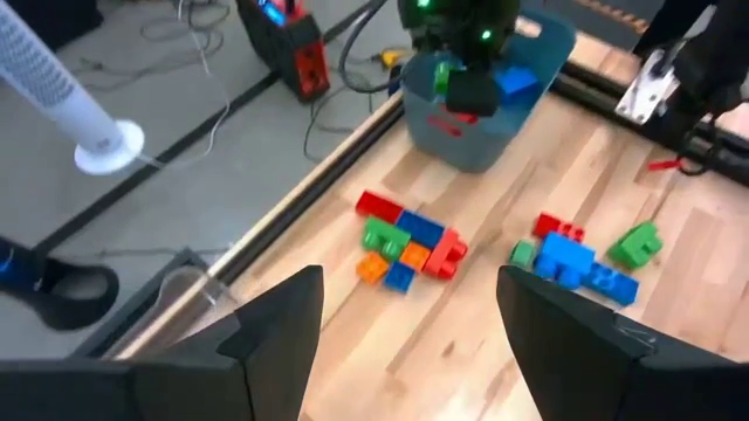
Prompt: Determine whether the small green studded brick at <521, 256> must be displaced right or left in the image frame to align with the gripper.
Response: left

Prompt: Given the fingertips' 20 cm straight-line range, does the red block at <372, 205> lie out of range?
Response: yes

Prompt: Taking the orange block at <372, 267> as the reference point, is the small green studded brick at <521, 256> to the right or to the left in the picture?
Response: right

